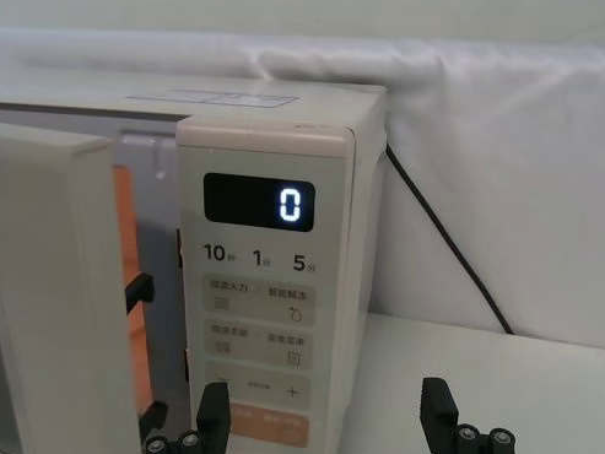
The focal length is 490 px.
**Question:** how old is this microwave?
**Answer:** Can't tell from the photo.

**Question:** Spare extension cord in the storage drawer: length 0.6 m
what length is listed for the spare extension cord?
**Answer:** 0.6 m

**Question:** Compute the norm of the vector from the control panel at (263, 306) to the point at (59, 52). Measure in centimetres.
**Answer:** 45.2 cm

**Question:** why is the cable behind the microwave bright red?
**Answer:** It's not red, it's black.

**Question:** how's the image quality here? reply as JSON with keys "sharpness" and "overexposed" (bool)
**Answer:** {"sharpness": "slightly soft", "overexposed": false}

